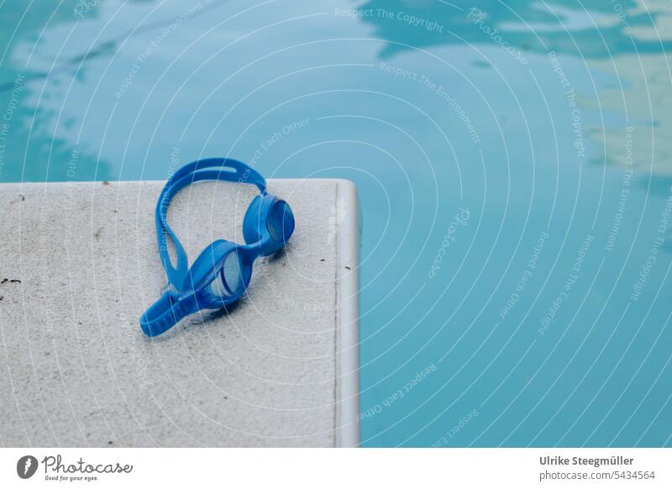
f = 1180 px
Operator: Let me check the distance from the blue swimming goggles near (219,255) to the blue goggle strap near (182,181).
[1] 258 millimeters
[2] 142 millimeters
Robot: [2]
